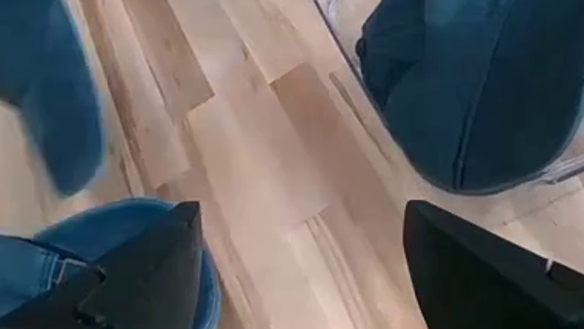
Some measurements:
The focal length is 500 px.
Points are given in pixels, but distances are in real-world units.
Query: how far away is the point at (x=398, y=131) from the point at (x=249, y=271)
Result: 13.9 centimeters
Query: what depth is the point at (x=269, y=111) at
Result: 39.5 centimeters
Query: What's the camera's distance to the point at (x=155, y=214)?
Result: 37.0 centimeters
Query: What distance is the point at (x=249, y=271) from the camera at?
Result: 34.9 centimeters
